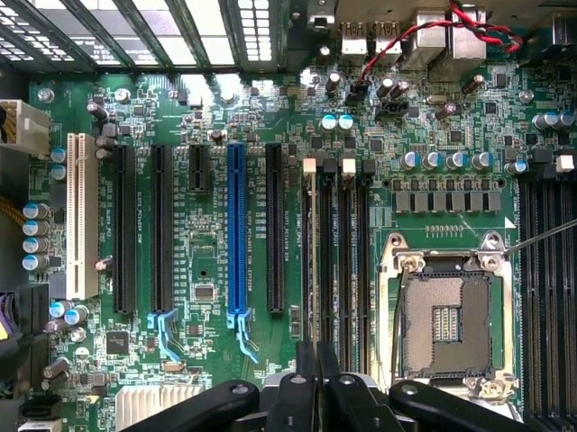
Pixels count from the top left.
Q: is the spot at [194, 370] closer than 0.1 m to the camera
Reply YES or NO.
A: NO.
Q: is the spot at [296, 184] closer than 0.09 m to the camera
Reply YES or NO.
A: NO.
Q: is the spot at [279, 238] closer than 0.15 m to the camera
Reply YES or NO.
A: NO.
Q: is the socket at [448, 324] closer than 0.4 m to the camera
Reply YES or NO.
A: YES.
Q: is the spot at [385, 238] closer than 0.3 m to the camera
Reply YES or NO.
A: YES.
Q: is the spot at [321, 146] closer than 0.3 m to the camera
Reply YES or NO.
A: YES.
